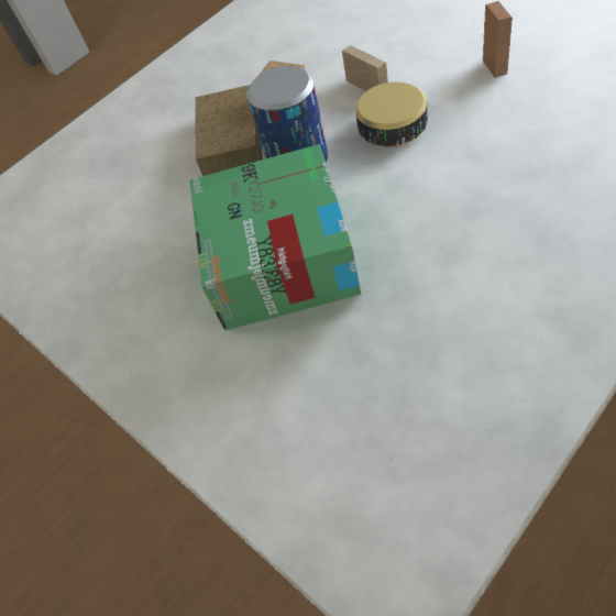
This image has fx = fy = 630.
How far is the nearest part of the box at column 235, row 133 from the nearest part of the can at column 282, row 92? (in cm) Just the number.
0.6

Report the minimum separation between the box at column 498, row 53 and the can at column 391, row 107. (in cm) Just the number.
10.4

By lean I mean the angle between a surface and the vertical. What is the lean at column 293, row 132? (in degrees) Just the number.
0

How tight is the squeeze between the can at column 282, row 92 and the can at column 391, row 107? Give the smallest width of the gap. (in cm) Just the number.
4.5

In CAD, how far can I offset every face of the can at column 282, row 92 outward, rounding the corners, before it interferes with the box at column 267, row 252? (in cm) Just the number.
3.2

